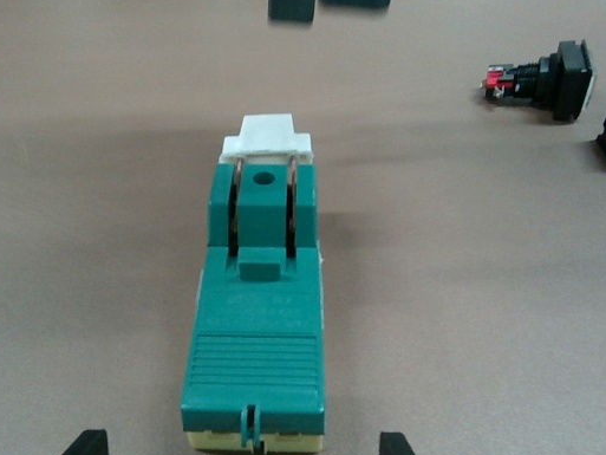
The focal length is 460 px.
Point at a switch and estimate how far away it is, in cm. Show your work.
Position in the image: (258, 330)
Edge pixels: (200, 284), (321, 284)
Span in the image = 321 − 200 = 121 px
True span ≈ 4.3 cm
Distance from the camera = focal length × true span ÷ span in the image = 460 × 4.3 ÷ 121 = 16.3 cm
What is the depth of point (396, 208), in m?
0.240
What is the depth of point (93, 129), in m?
0.301
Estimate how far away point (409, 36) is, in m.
0.407
